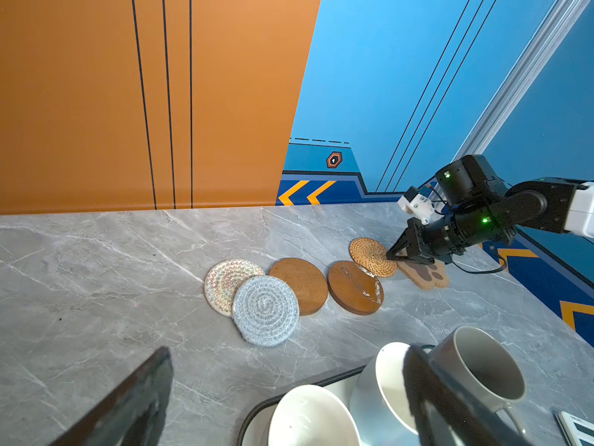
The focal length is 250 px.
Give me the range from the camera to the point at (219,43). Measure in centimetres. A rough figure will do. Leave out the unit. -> 39
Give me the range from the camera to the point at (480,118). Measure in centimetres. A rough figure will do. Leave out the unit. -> 74
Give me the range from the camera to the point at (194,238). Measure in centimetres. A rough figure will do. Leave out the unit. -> 47
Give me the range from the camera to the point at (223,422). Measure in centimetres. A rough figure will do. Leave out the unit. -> 29
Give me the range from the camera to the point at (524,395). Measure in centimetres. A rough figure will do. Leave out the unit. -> 28
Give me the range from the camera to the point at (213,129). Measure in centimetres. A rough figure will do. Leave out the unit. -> 47
